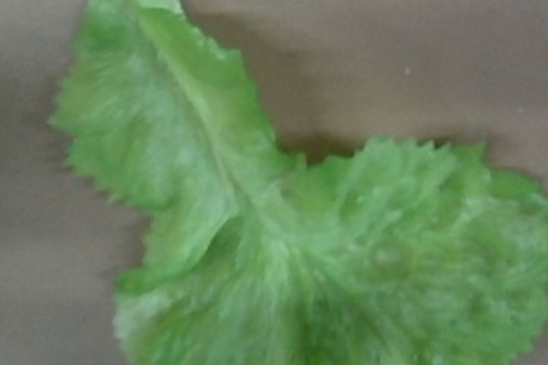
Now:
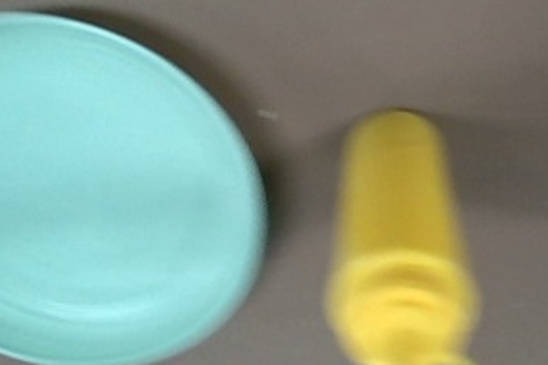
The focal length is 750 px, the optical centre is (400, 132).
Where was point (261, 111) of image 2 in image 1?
out of view
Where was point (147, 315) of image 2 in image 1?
out of view
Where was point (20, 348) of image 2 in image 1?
out of view
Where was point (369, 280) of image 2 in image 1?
out of view
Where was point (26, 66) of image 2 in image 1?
out of view
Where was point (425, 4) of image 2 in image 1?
out of view
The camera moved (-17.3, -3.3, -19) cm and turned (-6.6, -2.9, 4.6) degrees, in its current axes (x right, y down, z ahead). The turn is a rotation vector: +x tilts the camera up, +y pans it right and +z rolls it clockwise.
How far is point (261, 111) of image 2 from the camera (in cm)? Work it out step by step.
Same point in image 1: out of view, so can't triangulate
Estimated depth: about 37.7 cm
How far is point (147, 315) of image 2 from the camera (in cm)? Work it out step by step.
Same point in image 1: out of view, so can't triangulate
Estimated depth: about 40.9 cm
